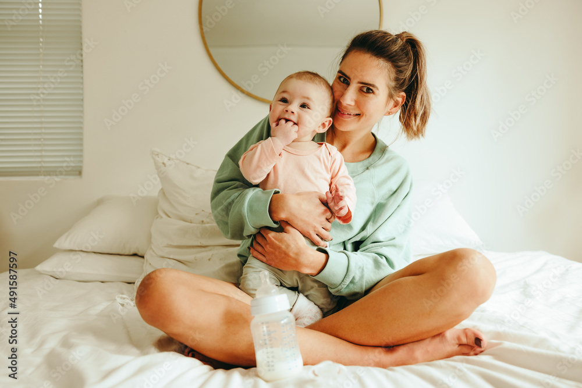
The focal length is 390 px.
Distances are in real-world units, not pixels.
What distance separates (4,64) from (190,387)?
6.82 feet

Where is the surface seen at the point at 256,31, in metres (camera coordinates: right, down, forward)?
(-0.18, -0.83, 1.99)

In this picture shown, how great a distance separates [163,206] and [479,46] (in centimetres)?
192

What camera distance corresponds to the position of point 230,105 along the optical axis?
6.78 ft

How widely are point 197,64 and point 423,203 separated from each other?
52.9 inches

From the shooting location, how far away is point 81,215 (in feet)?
6.68

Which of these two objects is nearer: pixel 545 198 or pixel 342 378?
pixel 342 378

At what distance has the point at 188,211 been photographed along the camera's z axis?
156cm

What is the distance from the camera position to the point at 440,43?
2.20 meters

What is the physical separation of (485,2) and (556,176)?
1.08m

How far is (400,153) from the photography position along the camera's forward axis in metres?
2.20

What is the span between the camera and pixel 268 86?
204 centimetres

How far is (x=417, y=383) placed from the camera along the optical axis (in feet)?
2.35

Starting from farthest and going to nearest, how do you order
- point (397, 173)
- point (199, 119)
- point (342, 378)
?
point (199, 119), point (397, 173), point (342, 378)

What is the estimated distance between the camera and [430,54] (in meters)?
2.20

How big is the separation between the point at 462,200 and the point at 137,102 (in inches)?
73.7

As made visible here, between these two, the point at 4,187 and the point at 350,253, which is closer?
the point at 350,253

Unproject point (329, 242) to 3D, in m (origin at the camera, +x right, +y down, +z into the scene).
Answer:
(0.11, 0.14, 1.12)

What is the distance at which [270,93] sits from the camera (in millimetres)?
2047

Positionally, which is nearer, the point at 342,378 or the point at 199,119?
the point at 342,378

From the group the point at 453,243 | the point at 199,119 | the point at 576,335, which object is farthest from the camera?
the point at 199,119

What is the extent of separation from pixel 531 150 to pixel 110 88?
2351mm

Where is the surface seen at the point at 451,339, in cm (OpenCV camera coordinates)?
(36, 33, 88)
